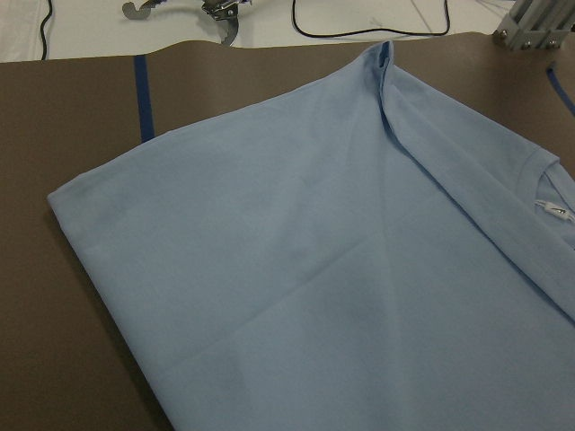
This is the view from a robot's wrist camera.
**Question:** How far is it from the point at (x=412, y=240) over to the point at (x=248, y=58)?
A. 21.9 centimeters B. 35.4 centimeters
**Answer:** A

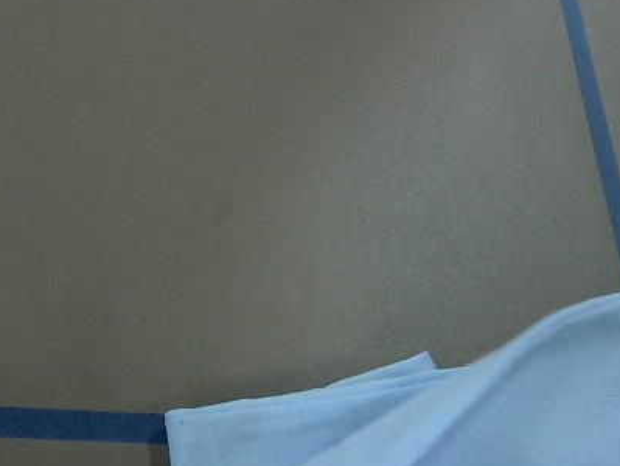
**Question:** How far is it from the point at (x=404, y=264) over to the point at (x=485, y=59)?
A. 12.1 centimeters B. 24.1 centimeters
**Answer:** A

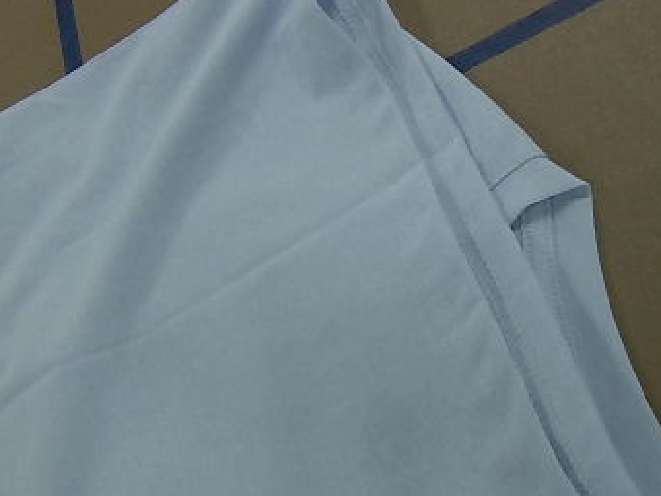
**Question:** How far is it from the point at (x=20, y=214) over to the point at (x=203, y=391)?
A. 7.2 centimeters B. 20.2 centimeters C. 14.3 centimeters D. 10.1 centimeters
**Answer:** C

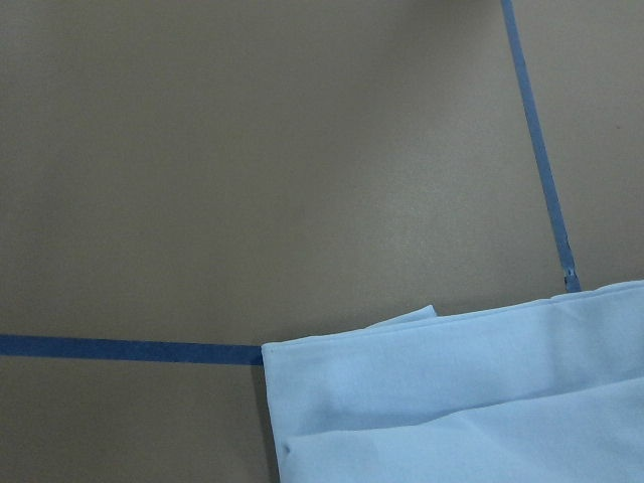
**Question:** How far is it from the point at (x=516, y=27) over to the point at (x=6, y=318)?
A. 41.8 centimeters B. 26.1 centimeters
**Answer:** A

